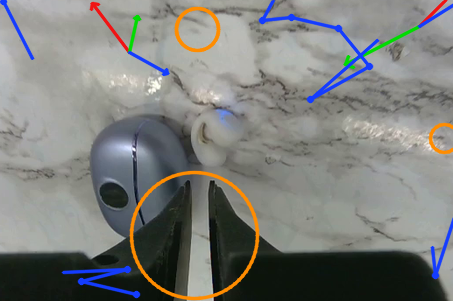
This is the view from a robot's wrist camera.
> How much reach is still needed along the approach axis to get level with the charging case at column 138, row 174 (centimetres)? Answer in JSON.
{"value_cm": 0.8}
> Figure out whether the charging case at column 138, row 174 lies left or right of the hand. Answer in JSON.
{"value": "left"}
